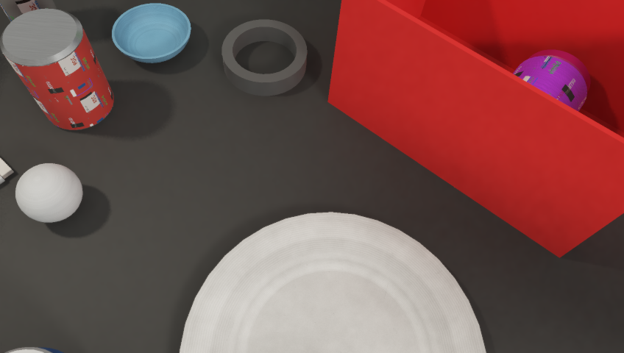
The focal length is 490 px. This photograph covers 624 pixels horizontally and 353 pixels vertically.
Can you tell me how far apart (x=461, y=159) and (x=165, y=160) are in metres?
0.309

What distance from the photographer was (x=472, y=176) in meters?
0.500

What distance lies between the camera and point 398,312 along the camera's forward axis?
17.94 inches

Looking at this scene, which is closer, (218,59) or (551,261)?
(551,261)

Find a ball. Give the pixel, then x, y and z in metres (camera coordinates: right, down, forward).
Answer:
[48, 193], at (-0.238, 0.015, 0.443)

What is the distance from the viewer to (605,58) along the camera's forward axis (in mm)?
531

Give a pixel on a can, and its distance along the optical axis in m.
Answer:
(58, 68), 0.456 m

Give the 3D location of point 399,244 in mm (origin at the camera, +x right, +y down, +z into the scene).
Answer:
(86, 67, 478)

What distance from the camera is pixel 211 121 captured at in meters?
0.555

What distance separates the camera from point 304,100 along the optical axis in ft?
1.894

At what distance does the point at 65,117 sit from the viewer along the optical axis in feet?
1.683

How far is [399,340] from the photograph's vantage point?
0.443m

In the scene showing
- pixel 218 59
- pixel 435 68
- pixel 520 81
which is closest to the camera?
pixel 520 81

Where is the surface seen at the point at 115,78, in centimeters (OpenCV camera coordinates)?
(-23.1, -11.6, 57.7)

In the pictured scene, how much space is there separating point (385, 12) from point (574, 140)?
0.187 m

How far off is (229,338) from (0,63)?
431mm

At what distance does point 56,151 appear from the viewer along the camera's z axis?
1.720ft

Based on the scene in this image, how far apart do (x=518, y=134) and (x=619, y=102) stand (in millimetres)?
223

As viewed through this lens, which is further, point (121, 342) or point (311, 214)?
point (311, 214)

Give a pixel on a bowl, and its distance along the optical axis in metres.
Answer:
(151, 32), 0.611 metres
